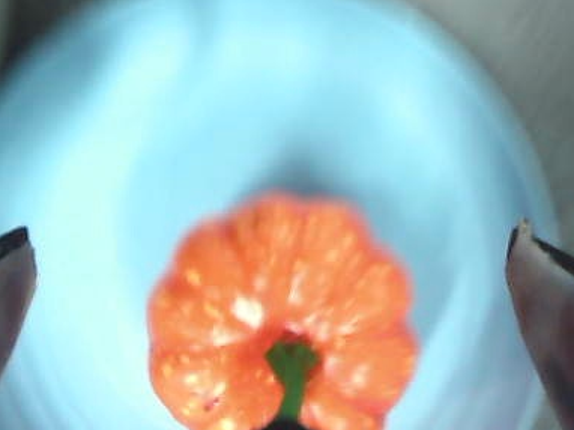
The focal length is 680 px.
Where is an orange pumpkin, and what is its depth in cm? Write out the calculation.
Pixel: (280, 345)
Opposite edges: (150, 331), (407, 325)
Size in the image = √((407 - 150)² + (331 - 325)²) = 257 px
Actual size ≈ 7.1 cm
Depth = focal length · actual size / size in the image = 680 · 7.1 / 257 = 18.8 cm
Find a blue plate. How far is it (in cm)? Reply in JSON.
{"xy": [233, 102], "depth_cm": 25.4}
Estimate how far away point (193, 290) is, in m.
0.186
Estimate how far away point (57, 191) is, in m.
0.247
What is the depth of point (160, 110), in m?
0.253
